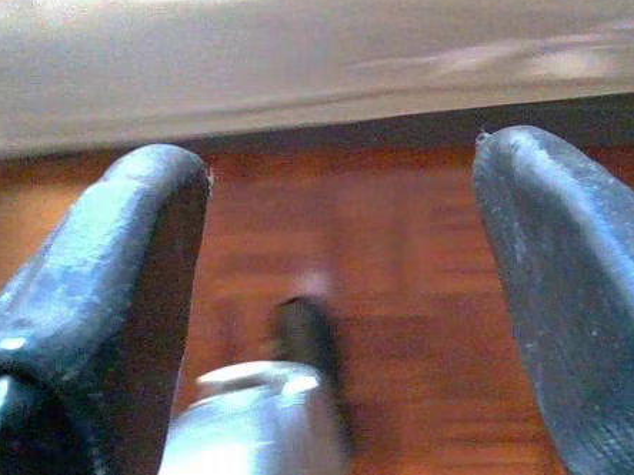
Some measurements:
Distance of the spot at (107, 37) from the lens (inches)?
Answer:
11.8 in
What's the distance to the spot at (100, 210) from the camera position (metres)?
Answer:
0.067 m
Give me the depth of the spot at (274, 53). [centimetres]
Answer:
31.9 cm
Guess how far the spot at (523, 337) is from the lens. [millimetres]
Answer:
80 mm
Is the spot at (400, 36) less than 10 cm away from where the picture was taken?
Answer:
no
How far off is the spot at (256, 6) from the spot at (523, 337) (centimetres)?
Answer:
24.7 cm
